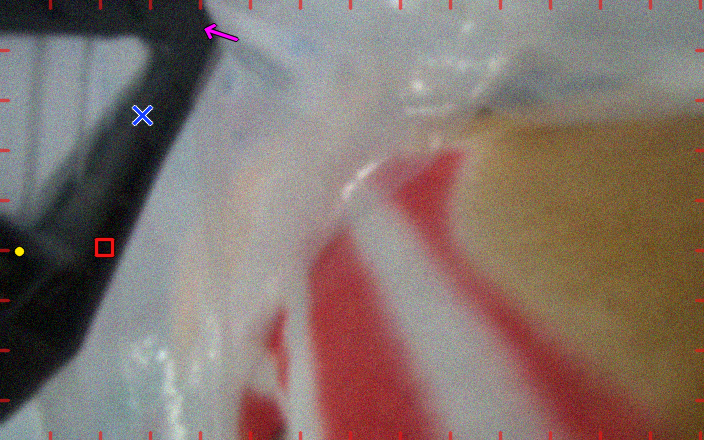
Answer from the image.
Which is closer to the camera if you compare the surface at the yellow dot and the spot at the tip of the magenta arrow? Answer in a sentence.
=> Checking the surface at the yellow dot against the spot at the tip of the magenta arrow, the one with less depth is the surface at the yellow dot.
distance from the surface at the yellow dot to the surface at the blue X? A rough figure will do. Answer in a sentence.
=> Between the surface at the yellow dot and the surface at the blue X, the distance is 38 mm.
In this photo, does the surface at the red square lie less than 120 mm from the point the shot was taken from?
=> yep
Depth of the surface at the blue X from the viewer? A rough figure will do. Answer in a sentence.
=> In this image, the depth of the surface at the blue X is roughly 95 mm.
